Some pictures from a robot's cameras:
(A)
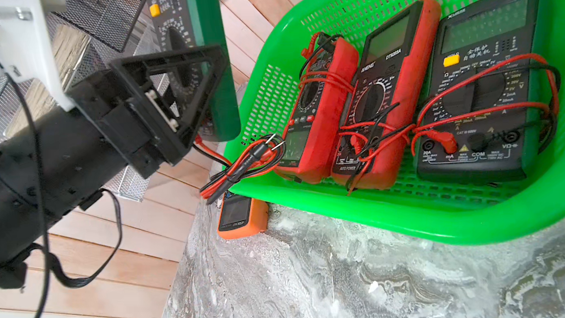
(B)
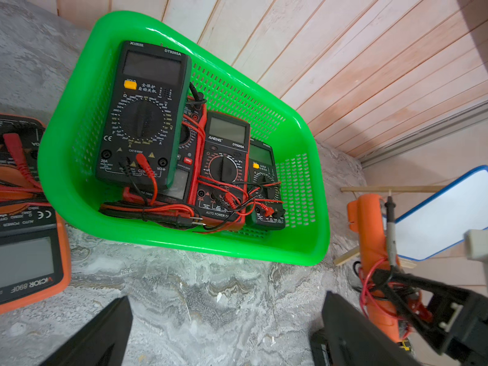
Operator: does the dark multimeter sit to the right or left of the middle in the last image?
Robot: Left
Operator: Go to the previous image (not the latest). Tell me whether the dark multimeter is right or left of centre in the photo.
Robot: Right
